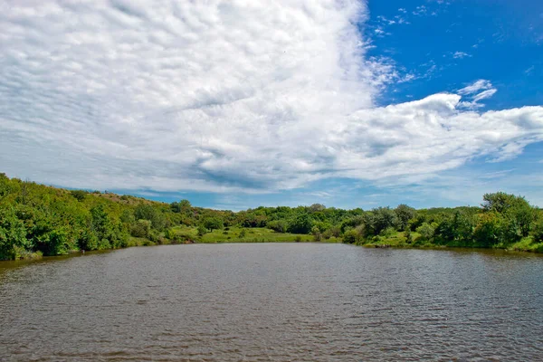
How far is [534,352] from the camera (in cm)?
1842

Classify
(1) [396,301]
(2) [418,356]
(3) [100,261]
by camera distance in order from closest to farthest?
(2) [418,356] < (1) [396,301] < (3) [100,261]

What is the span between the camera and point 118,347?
19.9m

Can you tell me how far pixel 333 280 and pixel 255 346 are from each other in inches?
947

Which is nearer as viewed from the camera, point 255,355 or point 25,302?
point 255,355

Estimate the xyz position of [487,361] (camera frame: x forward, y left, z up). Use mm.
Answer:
(17266, -10527, -8805)

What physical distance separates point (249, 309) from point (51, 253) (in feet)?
221

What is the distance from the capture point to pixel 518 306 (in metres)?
27.6

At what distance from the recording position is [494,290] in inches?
1332

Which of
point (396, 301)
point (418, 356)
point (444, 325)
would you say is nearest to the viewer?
point (418, 356)

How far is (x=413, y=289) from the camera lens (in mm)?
35625

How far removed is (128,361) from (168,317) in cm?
828

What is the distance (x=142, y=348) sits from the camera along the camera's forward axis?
19.6m

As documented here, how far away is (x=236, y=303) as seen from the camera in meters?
30.3

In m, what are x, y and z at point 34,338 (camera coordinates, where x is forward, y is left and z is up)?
(21.20, 14.17, -9.46)

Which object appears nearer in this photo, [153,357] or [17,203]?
[153,357]

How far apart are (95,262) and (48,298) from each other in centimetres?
3451

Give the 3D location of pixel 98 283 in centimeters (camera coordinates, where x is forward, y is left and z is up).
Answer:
(4050, 1983, -1175)

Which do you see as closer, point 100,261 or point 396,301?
point 396,301

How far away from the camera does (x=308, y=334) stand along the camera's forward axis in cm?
2186

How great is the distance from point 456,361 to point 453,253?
66200 mm

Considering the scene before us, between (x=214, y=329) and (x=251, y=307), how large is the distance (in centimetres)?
645

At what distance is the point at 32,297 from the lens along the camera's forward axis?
106 feet
